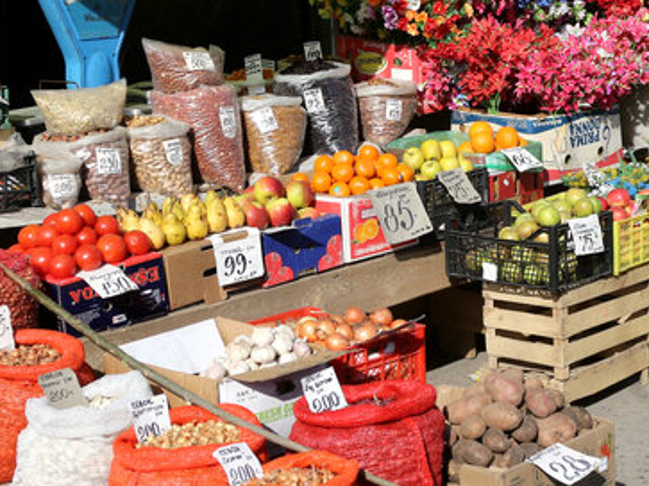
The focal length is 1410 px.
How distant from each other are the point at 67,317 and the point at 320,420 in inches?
35.6

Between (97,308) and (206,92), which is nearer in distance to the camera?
(97,308)

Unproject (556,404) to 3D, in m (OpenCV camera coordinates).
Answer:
(0.84, 0.59, 5.09)

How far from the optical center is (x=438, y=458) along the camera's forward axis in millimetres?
4481

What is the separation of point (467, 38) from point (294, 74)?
0.94 meters

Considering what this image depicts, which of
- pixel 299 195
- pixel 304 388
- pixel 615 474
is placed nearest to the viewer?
pixel 304 388

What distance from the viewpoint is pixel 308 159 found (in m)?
7.22

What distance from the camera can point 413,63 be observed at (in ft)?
25.4

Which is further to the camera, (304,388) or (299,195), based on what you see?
(299,195)

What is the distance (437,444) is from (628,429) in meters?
2.06

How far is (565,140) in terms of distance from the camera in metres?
7.36

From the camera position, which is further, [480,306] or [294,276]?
[480,306]

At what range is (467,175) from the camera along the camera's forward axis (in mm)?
6638

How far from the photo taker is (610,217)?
6.31m

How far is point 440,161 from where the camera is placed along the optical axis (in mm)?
6834

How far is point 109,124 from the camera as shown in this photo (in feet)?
21.4

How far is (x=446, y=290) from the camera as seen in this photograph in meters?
7.38

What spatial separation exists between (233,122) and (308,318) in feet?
5.09

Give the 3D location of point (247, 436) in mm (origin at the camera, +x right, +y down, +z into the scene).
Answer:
(-213, 545, 4029)

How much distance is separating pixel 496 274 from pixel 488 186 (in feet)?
1.87

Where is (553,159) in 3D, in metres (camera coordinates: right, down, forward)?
(1.20, -0.44, 7.33)

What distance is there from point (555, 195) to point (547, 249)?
707mm

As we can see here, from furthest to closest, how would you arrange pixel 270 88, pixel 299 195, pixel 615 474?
pixel 270 88 > pixel 299 195 > pixel 615 474
